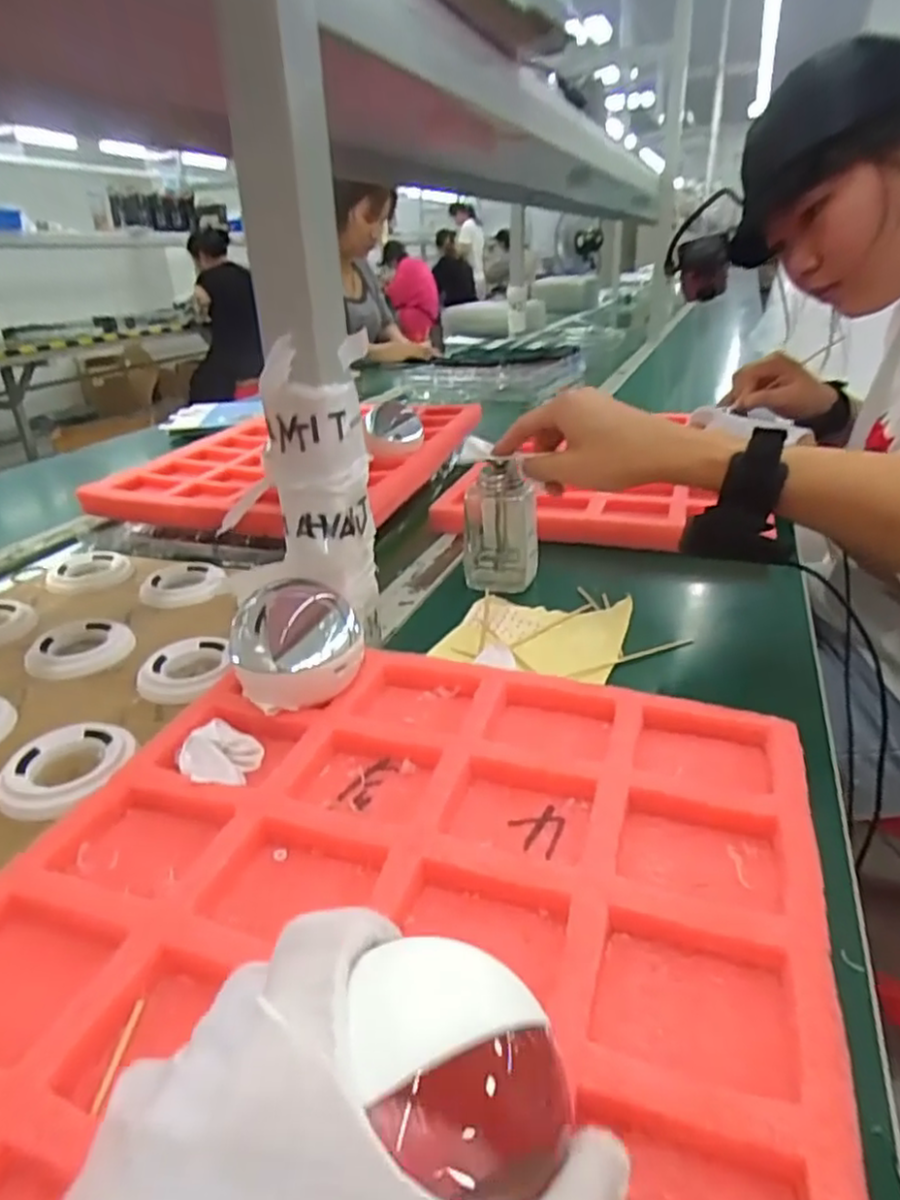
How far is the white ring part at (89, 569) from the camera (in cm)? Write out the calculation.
Endpoints: (45, 580), (133, 564)
Physical size ≈ 8.1 cm
Size in pixels = √((133 − 45)² + (580 − 564)²) = 89 px
Focal length ≈ 700 px
Depth = focal length × physical size ÷ size in pixels = 700 × 8.1 ÷ 89 = 63.7 cm
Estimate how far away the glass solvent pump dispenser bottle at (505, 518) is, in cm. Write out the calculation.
Endpoints: (501, 458), (500, 596)
Physical size ≈ 12.0 cm
Size in pixels = √((501 − 500)² + (596 − 458)²) = 138 px
Depth = focal length × physical size ÷ size in pixels = 700 × 12.0 ÷ 138 = 60.9 cm
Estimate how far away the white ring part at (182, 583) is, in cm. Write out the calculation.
Endpoints: (140, 585), (226, 585)
Physical size ≈ 7.4 cm
Size in pixels = 226 − 140 = 86 px
Depth = focal length × physical size ÷ size in pixels = 700 × 7.4 ÷ 86 = 60.2 cm
